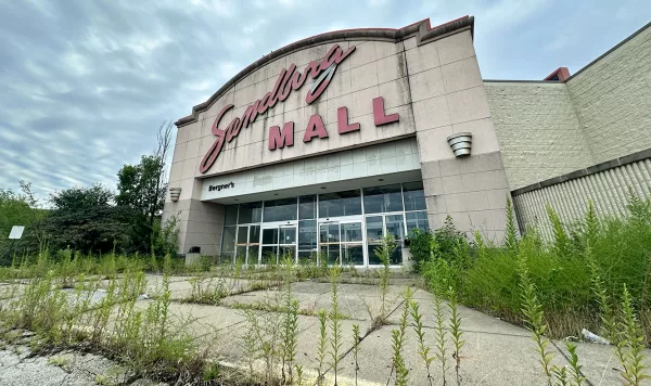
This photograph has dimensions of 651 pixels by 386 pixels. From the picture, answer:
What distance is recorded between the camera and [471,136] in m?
6.90

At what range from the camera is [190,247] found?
34.4ft

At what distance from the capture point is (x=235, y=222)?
12516 mm

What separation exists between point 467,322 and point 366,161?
6.90 meters

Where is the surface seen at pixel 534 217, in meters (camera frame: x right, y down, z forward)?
(5.05, 0.59, 5.76)

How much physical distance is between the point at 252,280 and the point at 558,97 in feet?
41.8

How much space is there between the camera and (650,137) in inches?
274

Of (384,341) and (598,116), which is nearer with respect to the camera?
(384,341)

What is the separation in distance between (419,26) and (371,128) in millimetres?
4004

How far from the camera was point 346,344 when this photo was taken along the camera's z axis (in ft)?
5.57

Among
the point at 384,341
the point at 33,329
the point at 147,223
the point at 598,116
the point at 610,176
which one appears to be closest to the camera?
the point at 384,341

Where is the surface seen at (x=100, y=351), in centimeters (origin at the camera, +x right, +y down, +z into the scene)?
(-159, 113, 169)

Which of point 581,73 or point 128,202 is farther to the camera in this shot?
point 128,202

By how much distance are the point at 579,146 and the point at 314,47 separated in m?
11.0

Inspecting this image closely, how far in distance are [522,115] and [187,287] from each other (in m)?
11.8

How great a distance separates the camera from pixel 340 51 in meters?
9.82

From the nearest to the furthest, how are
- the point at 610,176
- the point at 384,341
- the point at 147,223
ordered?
the point at 384,341 < the point at 610,176 < the point at 147,223

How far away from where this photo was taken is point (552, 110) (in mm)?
9086

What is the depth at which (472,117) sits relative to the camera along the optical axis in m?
7.08

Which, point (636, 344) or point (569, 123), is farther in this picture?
point (569, 123)

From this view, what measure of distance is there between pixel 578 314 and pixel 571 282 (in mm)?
263

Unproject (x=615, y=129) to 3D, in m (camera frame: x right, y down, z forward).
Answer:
(9.57, -2.09, 7.85)

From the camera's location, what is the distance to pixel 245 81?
11.9 m
